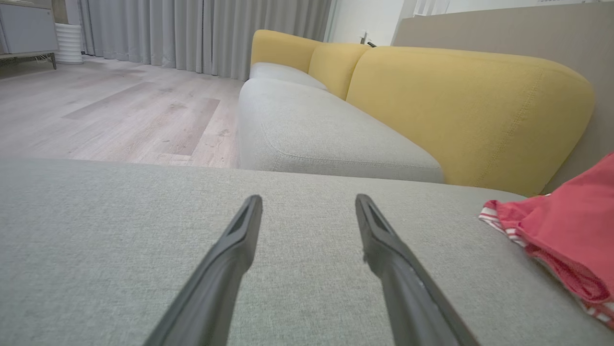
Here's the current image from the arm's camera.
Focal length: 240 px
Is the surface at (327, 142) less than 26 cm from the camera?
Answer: No
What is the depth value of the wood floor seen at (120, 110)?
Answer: 141.3 cm
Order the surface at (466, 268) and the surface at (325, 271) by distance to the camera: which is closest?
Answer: The surface at (325, 271)
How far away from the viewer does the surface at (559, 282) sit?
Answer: 24.6 cm
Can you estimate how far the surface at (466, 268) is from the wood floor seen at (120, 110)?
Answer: 184.5 cm
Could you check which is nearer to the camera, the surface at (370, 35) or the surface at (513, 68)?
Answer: The surface at (513, 68)
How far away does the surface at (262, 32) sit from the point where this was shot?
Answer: 246.2 cm
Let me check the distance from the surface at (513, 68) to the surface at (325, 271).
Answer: 76.8 cm
